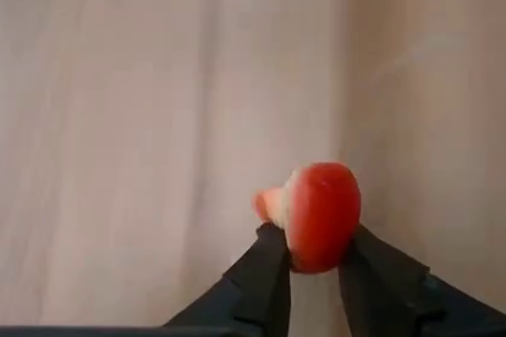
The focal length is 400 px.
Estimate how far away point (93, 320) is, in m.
0.126
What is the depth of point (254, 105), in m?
0.134
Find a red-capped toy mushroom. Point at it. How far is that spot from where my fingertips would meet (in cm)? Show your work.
Where the fingertips would meet: at (310, 246), depth ≈ 11.0 cm
Red-capped toy mushroom: at (312, 208), depth ≈ 8.7 cm
Forward = object depth - fingertip depth = 8.7 - 11.0 = -2.3 cm
Right of the fingertips ≈ -0.2 cm
Down from the fingertips ≈ -1.2 cm
Straight-line distance = sqrt(forward^2 + right^2 + down^2) = sqrt((-2.3)^2 + (-0.2)^2 + (-1.2)^2) = 2.6 cm
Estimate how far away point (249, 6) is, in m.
0.139
